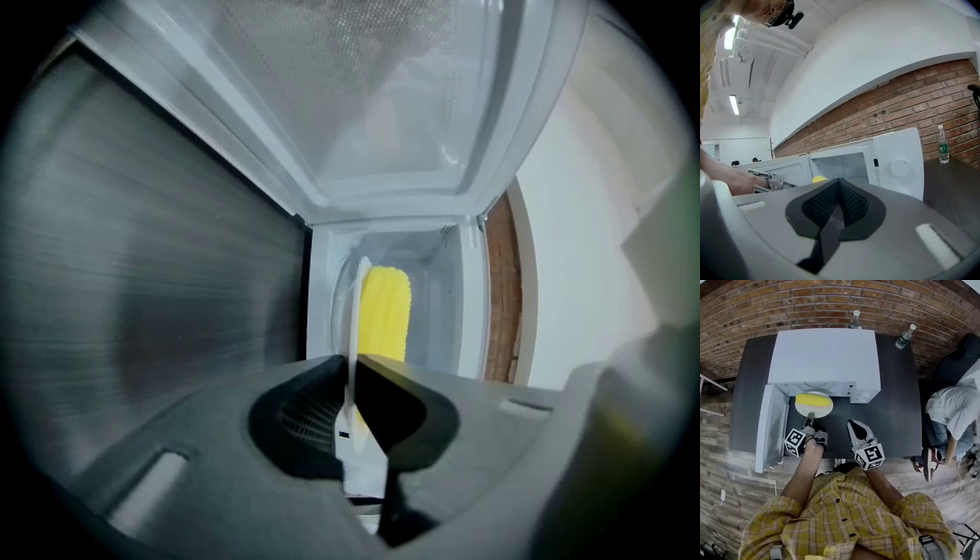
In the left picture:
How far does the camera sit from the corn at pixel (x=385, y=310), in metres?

Around 0.133 m

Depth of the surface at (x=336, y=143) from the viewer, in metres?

Around 0.107 m

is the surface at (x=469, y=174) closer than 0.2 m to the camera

Yes

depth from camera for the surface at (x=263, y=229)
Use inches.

Around 6.5 in

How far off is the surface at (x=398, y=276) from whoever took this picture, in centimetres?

Around 14.4 cm

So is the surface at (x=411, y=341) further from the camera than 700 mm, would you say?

No

